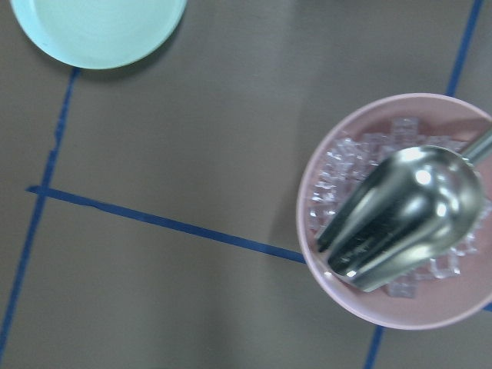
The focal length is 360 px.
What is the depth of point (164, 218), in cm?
39.1
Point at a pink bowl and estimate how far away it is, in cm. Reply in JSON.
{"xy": [447, 301], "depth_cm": 32.3}
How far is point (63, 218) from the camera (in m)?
0.390
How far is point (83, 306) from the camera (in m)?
0.392
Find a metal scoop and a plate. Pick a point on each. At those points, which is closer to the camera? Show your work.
Metal scoop: at (413, 207), depth ≈ 30.3 cm
Plate: at (88, 34), depth ≈ 38.4 cm
Compare the depths: 30.3 < 38.4
Closer: metal scoop
